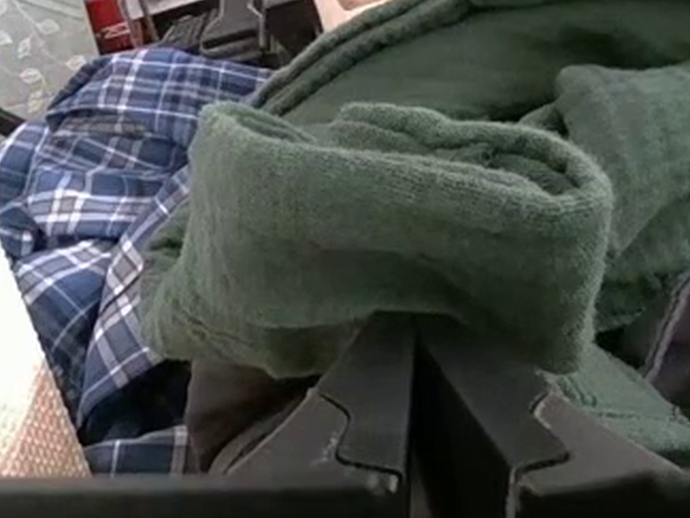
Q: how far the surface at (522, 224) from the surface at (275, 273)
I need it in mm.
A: Somewhere around 36 mm.
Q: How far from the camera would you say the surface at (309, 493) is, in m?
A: The depth is 0.035 m.
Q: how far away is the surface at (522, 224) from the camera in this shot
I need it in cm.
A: It's about 8.6 cm away.
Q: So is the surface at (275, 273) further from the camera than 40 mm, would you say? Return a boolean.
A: true
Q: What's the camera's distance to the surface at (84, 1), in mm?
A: Somewhere near 1502 mm.
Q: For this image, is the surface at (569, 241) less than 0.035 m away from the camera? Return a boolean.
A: false
